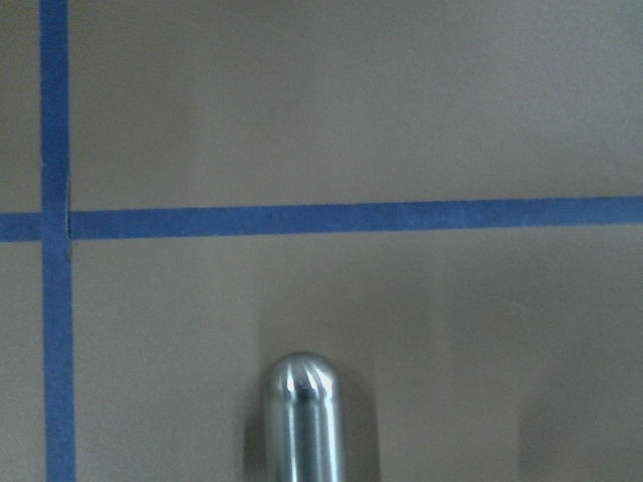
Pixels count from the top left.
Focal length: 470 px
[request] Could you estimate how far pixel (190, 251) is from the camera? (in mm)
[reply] 158 mm
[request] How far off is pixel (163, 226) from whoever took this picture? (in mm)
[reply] 158 mm
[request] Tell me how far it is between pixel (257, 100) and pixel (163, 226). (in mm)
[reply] 54 mm
